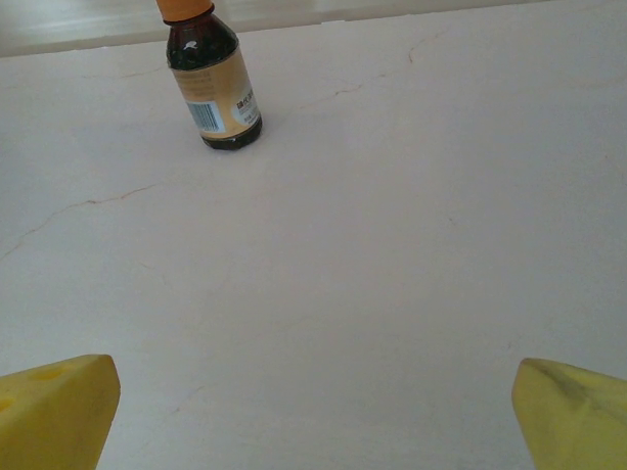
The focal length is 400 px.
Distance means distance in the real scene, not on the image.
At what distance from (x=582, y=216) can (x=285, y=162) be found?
6.51 inches

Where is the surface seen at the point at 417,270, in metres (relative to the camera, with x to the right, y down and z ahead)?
(0.049, 0.017, 0.191)

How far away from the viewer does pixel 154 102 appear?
1.099 ft

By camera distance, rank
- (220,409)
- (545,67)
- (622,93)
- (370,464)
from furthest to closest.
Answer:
(545,67), (622,93), (220,409), (370,464)

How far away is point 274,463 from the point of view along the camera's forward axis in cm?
15.0

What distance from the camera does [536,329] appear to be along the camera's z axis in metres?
0.164

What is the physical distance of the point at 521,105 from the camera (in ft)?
0.831

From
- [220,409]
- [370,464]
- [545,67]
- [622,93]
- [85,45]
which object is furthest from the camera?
[85,45]

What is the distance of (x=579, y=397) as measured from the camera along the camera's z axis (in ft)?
0.240

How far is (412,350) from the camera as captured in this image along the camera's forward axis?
0.168 metres

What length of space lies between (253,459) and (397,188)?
0.151 meters

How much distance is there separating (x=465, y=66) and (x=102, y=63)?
350mm

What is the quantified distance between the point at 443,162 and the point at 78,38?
45.9cm

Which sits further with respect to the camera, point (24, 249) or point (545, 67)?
point (545, 67)

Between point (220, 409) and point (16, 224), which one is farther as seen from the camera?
point (16, 224)

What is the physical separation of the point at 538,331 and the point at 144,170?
25.3cm

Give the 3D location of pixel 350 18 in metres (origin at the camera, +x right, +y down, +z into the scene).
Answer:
(0.036, -0.213, 0.393)

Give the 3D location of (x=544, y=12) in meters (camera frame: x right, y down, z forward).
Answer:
(0.185, -0.178, 0.319)

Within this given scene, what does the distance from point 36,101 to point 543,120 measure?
429mm

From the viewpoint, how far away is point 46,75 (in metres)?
0.411

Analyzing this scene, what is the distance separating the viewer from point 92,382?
8.5cm

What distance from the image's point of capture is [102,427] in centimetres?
8.9

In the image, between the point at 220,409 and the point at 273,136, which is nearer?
the point at 220,409
